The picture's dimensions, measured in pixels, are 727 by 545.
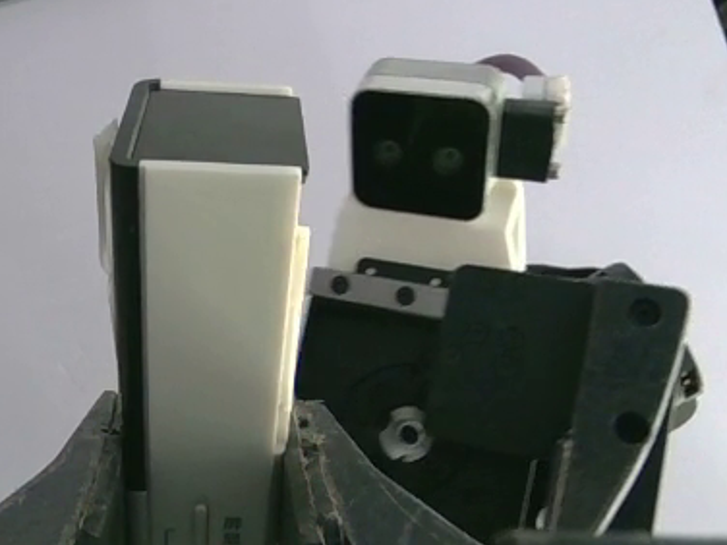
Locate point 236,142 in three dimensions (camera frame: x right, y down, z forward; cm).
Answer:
(-1.5, -1.5, 9.8)

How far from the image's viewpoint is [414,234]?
26.7 cm

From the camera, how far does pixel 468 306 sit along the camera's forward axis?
240 millimetres

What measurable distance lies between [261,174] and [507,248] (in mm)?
179

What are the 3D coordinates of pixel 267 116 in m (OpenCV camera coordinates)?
(-0.012, -0.020, 0.106)

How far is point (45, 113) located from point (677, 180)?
0.686 metres

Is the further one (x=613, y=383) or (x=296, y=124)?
(x=613, y=383)

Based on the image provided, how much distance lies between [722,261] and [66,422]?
2.349 ft

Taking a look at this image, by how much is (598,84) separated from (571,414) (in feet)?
2.613

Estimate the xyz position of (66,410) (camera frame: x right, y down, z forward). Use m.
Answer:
(-0.311, 0.145, 0.837)

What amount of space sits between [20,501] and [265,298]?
3.7cm

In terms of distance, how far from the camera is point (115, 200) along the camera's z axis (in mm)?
92

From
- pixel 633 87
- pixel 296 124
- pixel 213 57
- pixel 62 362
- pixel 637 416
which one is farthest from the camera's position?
pixel 633 87

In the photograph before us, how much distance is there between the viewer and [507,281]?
9.43 inches

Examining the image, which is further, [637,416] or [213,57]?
[213,57]

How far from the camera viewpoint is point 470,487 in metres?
0.235

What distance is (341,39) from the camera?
927mm

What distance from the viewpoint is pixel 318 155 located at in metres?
0.909

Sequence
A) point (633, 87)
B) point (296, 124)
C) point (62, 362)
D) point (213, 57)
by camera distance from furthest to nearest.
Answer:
point (633, 87) > point (213, 57) > point (62, 362) > point (296, 124)

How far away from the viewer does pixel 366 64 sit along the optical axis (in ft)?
3.042

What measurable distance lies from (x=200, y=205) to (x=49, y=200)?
2.741 ft

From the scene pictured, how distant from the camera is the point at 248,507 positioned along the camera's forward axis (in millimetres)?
117

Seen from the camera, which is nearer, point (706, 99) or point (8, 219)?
point (8, 219)
